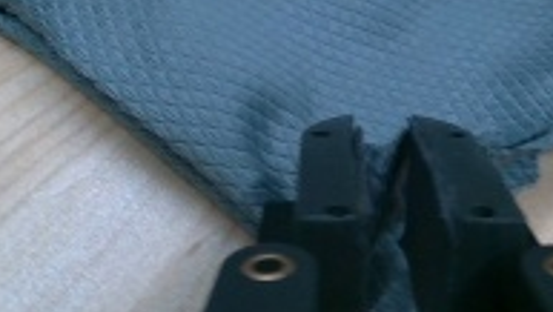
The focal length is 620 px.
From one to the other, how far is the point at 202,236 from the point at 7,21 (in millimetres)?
63

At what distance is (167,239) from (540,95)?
0.246 feet

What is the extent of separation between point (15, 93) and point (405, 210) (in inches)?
3.29

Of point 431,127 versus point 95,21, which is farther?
point 95,21

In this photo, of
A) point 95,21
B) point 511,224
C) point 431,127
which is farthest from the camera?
point 95,21

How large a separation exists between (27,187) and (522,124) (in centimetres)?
9.3

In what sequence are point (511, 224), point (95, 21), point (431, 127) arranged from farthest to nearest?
point (95, 21)
point (431, 127)
point (511, 224)

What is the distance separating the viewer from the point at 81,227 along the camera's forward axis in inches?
4.58

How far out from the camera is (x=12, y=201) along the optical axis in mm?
118

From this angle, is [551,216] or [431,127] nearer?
[431,127]

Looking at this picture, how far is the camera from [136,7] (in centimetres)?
11.5

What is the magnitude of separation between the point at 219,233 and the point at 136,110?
0.026m

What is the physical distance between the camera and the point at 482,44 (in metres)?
0.125

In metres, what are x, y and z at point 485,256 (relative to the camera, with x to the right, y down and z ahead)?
(0.024, 0.012, 0.071)

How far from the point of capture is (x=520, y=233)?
7.0cm

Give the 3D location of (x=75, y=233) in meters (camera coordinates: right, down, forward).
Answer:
(-0.036, 0.014, 0.116)

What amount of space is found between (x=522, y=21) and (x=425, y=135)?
0.057 m

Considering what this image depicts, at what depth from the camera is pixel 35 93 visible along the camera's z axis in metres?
0.131

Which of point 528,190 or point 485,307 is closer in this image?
point 485,307

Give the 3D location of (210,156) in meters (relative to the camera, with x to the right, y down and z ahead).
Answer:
(-0.011, 0.000, 0.102)

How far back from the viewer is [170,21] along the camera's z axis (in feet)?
0.375

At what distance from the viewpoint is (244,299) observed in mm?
65

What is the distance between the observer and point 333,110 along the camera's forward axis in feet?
0.369
